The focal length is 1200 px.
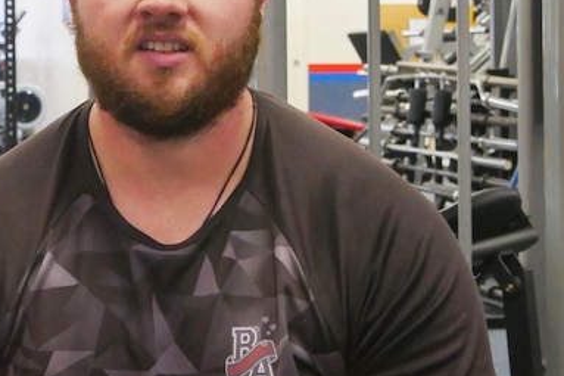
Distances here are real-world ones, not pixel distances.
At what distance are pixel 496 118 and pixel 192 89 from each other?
3.32m

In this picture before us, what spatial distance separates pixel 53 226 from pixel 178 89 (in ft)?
0.64

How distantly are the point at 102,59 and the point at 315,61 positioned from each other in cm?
1114

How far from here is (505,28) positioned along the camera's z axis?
14.8 ft

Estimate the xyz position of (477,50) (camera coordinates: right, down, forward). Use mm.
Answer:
(913, -644, 5724)

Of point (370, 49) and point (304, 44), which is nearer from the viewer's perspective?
point (370, 49)

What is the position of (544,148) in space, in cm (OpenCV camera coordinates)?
(37, -6, 173)

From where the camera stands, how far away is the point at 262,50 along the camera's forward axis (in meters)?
1.65

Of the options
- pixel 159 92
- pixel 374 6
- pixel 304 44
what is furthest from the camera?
pixel 304 44

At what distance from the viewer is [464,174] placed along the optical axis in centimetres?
174

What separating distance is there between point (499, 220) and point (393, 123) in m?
3.57

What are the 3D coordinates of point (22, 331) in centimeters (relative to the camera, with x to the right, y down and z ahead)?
(-26, 14, 118)

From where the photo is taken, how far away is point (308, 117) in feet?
4.42

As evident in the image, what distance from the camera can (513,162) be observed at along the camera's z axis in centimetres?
440

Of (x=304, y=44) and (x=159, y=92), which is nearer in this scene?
(x=159, y=92)

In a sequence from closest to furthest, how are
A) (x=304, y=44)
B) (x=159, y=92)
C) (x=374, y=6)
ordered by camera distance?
(x=159, y=92)
(x=374, y=6)
(x=304, y=44)

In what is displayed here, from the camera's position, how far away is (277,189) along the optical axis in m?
1.23

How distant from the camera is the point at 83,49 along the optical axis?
3.88 ft

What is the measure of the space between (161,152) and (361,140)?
12.1 ft

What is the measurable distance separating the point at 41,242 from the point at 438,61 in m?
4.80

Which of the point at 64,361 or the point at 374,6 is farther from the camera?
the point at 374,6

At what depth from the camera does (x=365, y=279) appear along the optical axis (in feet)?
3.88

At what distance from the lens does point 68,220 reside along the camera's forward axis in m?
1.22
